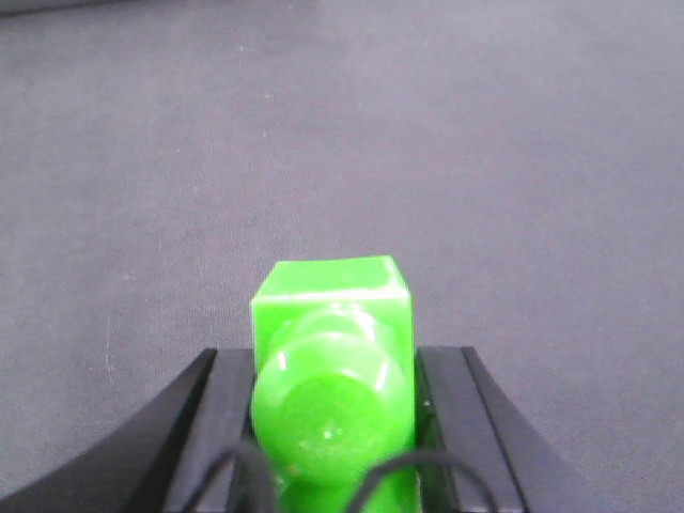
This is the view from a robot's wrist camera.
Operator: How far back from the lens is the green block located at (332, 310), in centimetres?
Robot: Estimated at 10.4 centimetres.
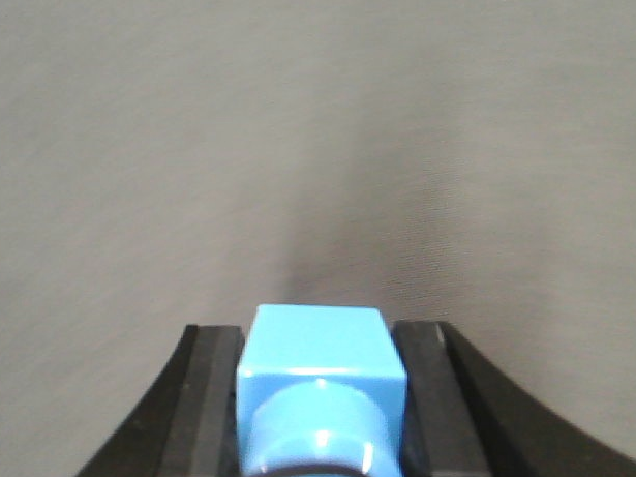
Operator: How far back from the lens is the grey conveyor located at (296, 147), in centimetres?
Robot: Estimated at 30.9 centimetres.
